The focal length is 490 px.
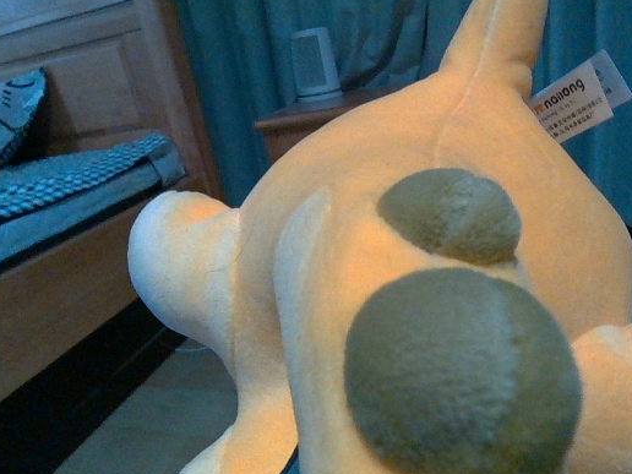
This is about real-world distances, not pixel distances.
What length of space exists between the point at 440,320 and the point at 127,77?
45.16 inches

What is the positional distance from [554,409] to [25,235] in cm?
90.2

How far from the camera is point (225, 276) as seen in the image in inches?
5.13

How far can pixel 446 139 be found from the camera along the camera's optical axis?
0.417 ft

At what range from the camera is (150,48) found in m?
1.020

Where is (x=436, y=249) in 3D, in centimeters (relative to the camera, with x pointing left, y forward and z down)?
(-1.5, 6.0, 0.2)

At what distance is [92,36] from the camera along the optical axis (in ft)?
3.431

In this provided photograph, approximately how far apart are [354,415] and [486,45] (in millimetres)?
143

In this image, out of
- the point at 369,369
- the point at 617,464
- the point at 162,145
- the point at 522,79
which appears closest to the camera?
the point at 369,369

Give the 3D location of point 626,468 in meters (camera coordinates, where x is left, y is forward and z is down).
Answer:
(-0.068, 0.101, 0.050)

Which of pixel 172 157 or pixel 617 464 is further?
pixel 172 157

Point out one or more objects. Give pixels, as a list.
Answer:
- white tag (577, 97)

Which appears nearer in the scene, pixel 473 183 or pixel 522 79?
pixel 473 183

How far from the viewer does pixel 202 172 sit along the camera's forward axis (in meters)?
1.099

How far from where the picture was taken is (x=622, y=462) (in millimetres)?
101

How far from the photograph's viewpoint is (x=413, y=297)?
52 mm

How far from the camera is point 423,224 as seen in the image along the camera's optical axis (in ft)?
0.204

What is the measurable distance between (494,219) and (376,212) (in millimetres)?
17
